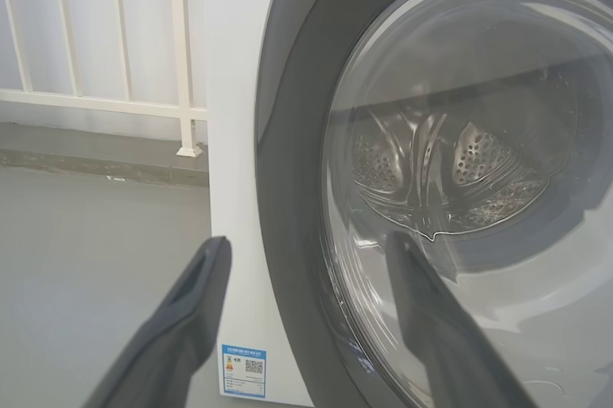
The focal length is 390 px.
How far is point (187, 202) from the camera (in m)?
1.166
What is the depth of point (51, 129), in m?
1.397
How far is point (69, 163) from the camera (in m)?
1.249
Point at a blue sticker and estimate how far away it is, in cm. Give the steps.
Location: (243, 360)
Edge pixels: (223, 370), (265, 372)
Apparent size = √((265 − 223)² + (372 − 370)²) = 42 px
Physical size ≈ 6.2 cm
Depth = focal length × physical size / apparent size = 390 × 6.2 / 42 = 57.6 cm
